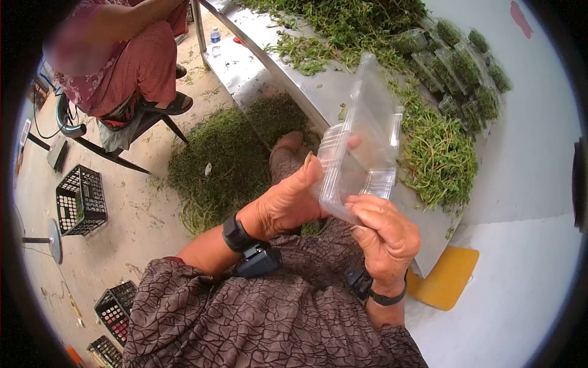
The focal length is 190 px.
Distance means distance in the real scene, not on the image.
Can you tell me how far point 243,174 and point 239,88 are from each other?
1.509 feet

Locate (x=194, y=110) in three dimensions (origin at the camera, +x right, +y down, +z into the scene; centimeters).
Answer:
(-66.0, -46.0, 96.7)

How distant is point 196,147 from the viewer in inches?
35.70

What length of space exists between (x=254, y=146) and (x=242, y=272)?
725mm

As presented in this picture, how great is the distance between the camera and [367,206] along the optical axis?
19.9 cm

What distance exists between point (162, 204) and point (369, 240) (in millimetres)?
1074

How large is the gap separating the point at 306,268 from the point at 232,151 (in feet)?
2.34

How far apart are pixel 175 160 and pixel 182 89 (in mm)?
517

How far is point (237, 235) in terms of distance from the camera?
222 millimetres

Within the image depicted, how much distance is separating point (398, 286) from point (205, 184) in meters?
0.92

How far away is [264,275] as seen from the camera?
25.7cm

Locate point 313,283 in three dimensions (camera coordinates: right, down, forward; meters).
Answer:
(0.025, 0.193, 0.333)

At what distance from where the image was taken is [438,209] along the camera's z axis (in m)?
0.32

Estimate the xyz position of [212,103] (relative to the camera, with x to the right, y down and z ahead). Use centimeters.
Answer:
(-54.1, -49.6, 98.5)

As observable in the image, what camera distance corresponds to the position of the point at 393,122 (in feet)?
0.87

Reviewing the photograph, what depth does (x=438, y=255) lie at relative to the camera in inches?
12.17

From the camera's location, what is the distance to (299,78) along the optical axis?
287mm

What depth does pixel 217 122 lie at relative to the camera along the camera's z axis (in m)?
0.91
